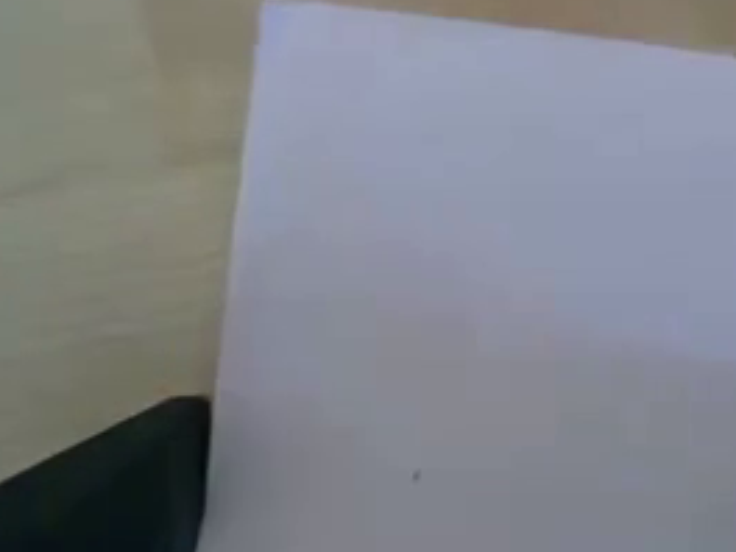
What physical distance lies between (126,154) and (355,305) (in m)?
0.03

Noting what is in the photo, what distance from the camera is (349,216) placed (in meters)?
0.11

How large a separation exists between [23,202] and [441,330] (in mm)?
54

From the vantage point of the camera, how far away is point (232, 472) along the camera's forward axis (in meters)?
0.11

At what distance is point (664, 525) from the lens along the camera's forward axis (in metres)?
0.10

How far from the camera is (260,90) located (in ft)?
0.35

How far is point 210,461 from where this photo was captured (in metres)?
0.11

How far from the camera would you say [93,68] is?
113 mm

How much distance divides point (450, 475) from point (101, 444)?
0.129ft

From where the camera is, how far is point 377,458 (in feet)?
0.35

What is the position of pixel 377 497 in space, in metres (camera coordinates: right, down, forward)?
(0.001, 0.026, 0.107)

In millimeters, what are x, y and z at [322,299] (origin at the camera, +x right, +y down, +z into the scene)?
(-5, 3, 106)

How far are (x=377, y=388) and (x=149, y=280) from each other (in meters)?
0.03

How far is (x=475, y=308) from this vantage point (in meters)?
0.10

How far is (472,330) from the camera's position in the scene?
104 millimetres

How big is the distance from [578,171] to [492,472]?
0.119ft

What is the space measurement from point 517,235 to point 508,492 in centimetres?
3.0

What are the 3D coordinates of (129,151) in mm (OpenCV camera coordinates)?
(-29, -15, 113)
